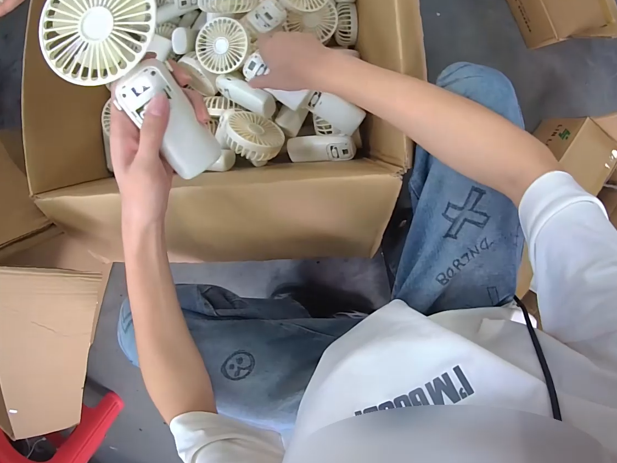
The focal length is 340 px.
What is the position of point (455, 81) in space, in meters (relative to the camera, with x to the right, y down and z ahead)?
(0.154, -0.157, 0.308)

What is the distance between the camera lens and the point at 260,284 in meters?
0.721

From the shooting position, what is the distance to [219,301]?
42.3cm

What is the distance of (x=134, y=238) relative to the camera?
0.264 metres

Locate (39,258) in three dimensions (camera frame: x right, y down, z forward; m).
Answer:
(-0.493, 0.064, 0.473)

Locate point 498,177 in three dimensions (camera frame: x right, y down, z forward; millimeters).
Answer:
(173, -46, 271)

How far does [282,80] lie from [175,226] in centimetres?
22.6

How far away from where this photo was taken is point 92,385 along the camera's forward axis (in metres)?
0.814

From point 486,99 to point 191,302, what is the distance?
40.0cm

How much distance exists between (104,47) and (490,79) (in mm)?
361

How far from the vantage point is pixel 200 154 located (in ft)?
0.876

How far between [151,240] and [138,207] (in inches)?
1.51

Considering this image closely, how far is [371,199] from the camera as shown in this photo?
38.7cm

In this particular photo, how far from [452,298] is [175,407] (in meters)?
0.335

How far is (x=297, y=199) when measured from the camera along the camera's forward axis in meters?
0.383

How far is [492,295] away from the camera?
1.175 feet

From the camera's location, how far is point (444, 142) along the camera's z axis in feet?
0.954
